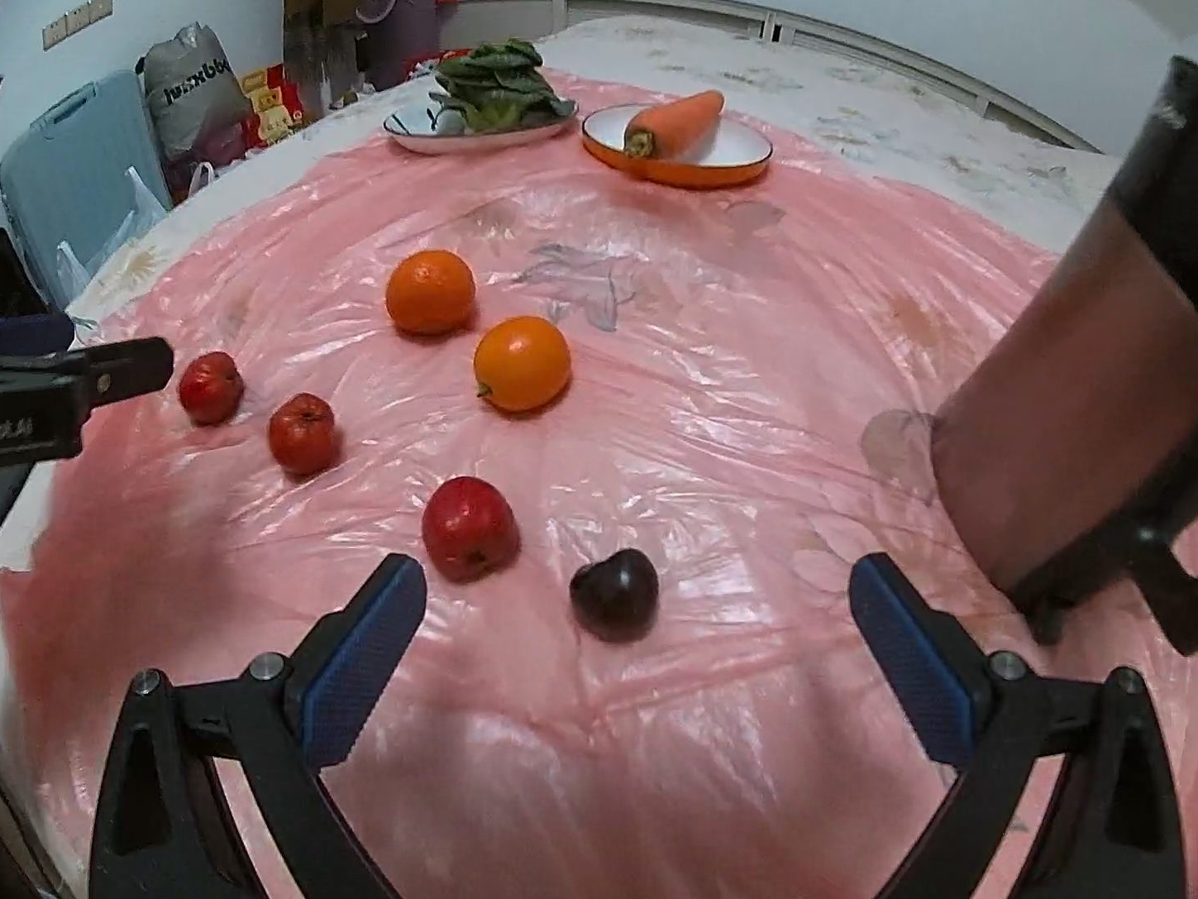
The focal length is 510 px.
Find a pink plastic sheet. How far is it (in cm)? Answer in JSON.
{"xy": [735, 368], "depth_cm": 23.3}
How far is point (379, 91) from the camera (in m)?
1.475
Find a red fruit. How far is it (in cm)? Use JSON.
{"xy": [470, 529], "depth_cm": 15.2}
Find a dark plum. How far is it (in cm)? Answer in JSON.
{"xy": [613, 593], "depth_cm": 14.4}
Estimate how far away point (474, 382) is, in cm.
22.0
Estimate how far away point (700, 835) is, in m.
0.102
